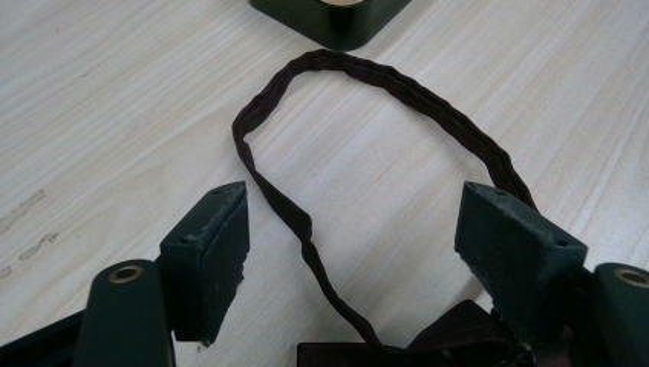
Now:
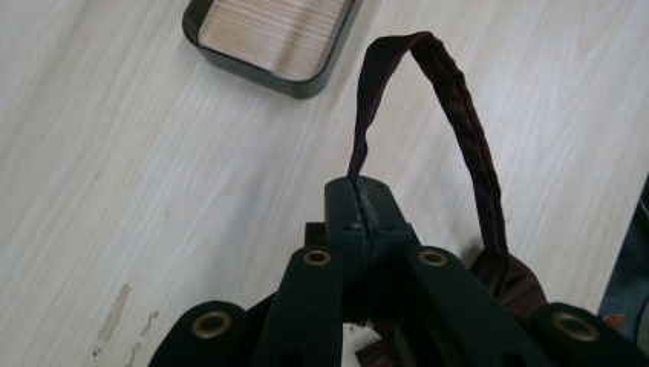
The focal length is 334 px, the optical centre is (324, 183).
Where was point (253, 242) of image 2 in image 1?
[216, 182]
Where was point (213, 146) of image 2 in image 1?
[219, 73]
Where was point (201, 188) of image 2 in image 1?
[184, 110]
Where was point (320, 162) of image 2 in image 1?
[334, 115]
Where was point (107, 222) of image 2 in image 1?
[67, 119]
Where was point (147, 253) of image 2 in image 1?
[88, 161]
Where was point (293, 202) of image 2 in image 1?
[284, 149]
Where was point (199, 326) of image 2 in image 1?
on the gripper
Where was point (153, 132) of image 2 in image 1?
[164, 48]
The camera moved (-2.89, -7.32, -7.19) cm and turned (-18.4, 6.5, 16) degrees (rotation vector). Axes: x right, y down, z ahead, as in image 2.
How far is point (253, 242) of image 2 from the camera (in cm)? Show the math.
Same point in image 1: (216, 182)
Lens distortion: small
Corrected for the turn = (216, 182) rotated by (18.4, -6.5, -16) degrees = (156, 109)
Parallax in y = 109 - 242 = -133 px
Pixels from centre = 109 - 183 = -74 px
Depth = (focal length * move down - pixels from centre * move ahead) / parallax = (334 * (-7.32) - (-74) * (-7.19)) / (-133) = (-2444.88 - 532.06) / (-133) = -2976.94 / (-133) = 22.4 cm
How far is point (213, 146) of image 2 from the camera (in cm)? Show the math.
Same point in image 1: (219, 73)
Lens distortion: small
Corrected for the turn = (219, 73) rotated by (18.4, -6.5, -16) degrees = (104, -24)
Parallax in y = -24 - 146 = -170 px
Pixels from centre = -24 - 183 = -207 px
Depth = (focal length * move down - pixels from centre * move ahead) / parallax = (334 * (-7.32) - (-207) * (-7.19)) / (-170) = (-2444.88 - 1488.33) / (-170) = -3933.21 / (-170) = 23.1 cm
